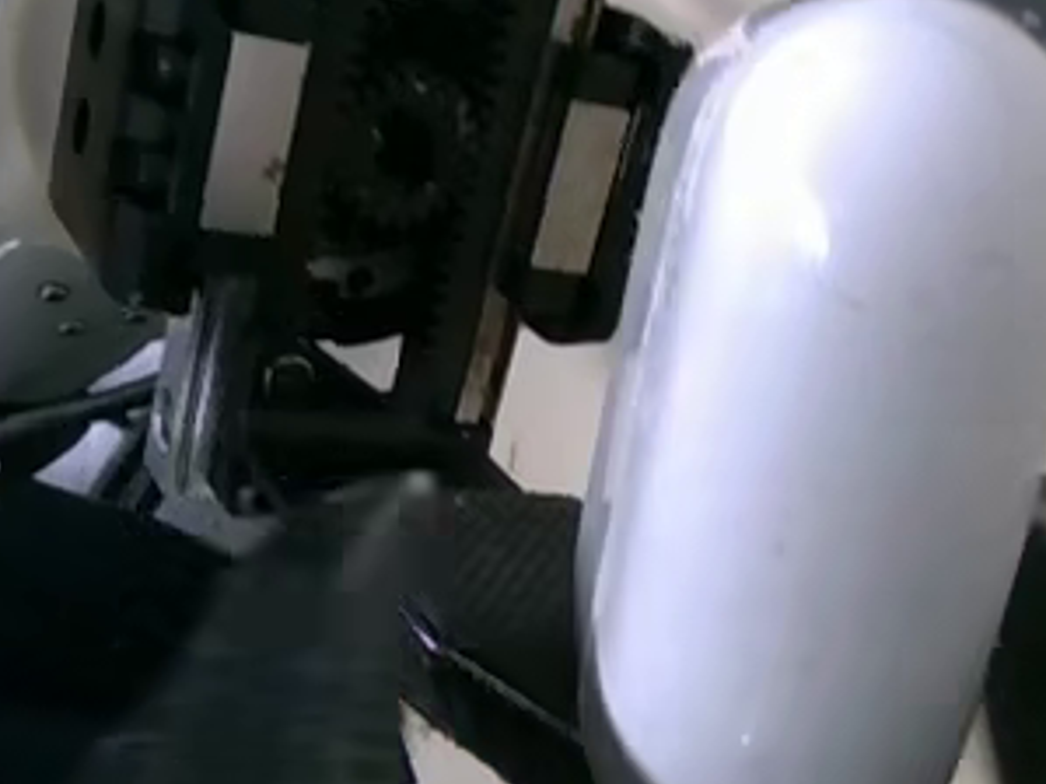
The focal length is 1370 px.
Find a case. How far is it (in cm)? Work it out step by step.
Position in the image: (830, 439)
Edges: (611, 394), (1037, 496)
Size in pixels = √((1037 − 611)² + (496 − 394)²) = 438 px
Physical size ≈ 2.4 cm
Distance from the camera = focal length × physical size ÷ size in pixels = 1370 × 2.4 ÷ 438 = 7.5 cm
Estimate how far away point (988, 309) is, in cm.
6.8
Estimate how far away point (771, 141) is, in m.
0.069
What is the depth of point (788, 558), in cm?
7.0
